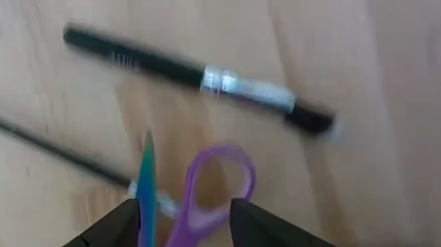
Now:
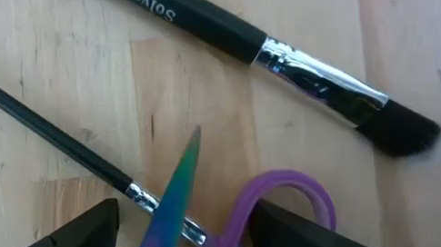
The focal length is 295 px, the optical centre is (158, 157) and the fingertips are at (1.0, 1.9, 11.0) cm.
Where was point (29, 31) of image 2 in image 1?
[45, 91]
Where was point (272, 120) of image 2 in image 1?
[222, 123]
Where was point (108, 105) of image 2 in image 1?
[106, 132]
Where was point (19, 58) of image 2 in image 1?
[42, 112]
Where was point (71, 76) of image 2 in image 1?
[78, 117]
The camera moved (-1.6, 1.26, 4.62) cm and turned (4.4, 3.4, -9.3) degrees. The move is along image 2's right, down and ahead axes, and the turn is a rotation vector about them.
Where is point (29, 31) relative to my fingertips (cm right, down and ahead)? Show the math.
Match in image 1: (45, 91)
Lens distortion: small
Without the rotation = (45, 91) rotated by (-4.4, -3.4, 9.3) degrees = (37, 94)
Disparity in y = 94 - 31 = 63 px
Pixels from centre = 94 - 157 = -63 px
Depth = (focal length * move down - pixels from centre * move ahead) / disparity = (295 * 1.26 - (-63) * 4.62) / 63 = (371.7 - (-291.06)) / 63 = 662.76 / 63 = 10.5 cm
Right of the camera ~ -4.7 cm
Down from the camera ~ -4.6 cm
From the fingertips = (right, down, depth) - fingertips = (-4.7, -4.6, 10.5) - (1.0, 1.9, 11.0) = (-5.7, -6.5, -0.5) cm
Between the fingers? no
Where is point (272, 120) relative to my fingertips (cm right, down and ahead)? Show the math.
Match in image 1: (222, 123)
Lens distortion: small
Without the rotation = (222, 123) rotated by (-4.4, -3.4, 9.3) degrees = (206, 155)
Disparity in x = 206 - 272 = -66 px
Pixels from centre = 206 - 158 = 48 px
Depth = (focal length * move right - pixels from centre * move ahead) / disparity = (295 * (-1.6) - 48 * 4.62) / (-66) = (-472 - 221.76) / (-66) = -693.76 / (-66) = 10.5 cm
Right of the camera = (x - centre x) * depth / focal length = (272 - 158) * 10.5 / 295 = 4.1 cm
Down from the camera = (y - centre y) * depth / focal length = (120 - 157) * 10.5 / 295 = -1.3 cm
From the fingertips = (right, down, depth) - fingertips = (4.1, -1.3, 10.5) - (1.0, 1.9, 11.0) = (3.1, -3.2, -0.5) cm
Between the fingers? no
